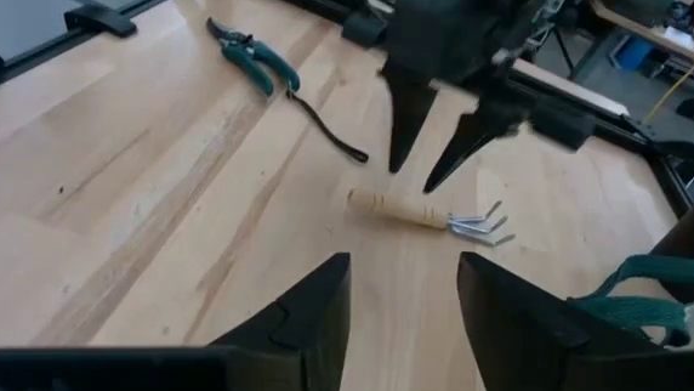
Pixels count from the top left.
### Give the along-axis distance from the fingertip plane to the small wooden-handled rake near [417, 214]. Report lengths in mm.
about 230 millimetres

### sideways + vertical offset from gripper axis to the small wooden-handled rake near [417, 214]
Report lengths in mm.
right 35 millimetres, down 79 millimetres

